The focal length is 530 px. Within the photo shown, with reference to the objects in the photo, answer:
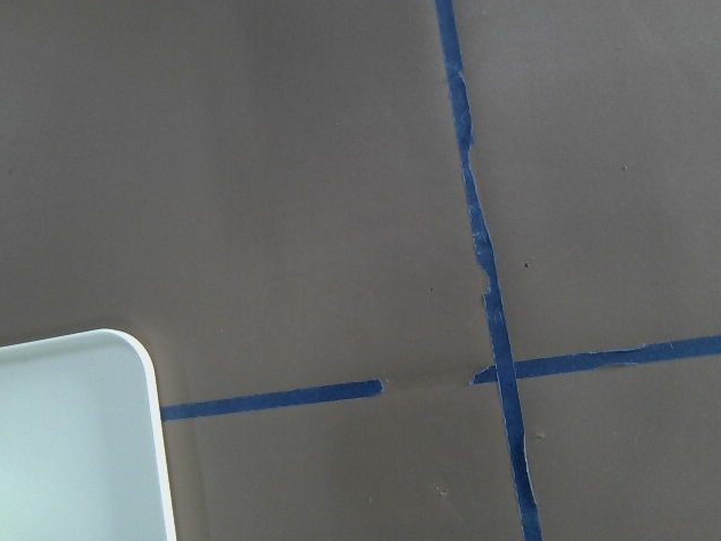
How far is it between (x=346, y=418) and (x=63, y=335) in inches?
8.30

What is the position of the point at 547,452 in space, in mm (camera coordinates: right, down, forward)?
(104, 101, 293)

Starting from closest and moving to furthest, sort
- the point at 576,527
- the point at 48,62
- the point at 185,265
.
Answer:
1. the point at 576,527
2. the point at 185,265
3. the point at 48,62

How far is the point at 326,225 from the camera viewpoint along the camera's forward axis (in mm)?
330

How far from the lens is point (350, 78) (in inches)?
13.00

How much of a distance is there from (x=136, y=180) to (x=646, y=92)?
32.1cm

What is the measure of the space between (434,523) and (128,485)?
7.97 inches

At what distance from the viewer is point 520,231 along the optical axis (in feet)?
0.990

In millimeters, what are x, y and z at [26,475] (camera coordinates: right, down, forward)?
(-235, 144, 373)

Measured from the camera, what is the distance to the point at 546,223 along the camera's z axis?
29.8 cm

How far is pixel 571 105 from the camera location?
298mm

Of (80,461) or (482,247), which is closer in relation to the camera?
(482,247)

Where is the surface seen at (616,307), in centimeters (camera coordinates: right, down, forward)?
(13.9, 2.0, 28.8)

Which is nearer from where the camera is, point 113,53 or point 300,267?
point 300,267

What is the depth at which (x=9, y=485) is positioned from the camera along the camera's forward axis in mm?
376

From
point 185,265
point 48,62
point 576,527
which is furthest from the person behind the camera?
point 48,62

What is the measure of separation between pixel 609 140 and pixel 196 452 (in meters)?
0.314

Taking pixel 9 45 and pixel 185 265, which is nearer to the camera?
pixel 185 265

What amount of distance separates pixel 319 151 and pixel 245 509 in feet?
0.757

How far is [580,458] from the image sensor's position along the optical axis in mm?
289

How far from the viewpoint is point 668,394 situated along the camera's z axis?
280 mm

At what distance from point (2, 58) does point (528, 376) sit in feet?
1.432

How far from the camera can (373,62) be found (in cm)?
32.7
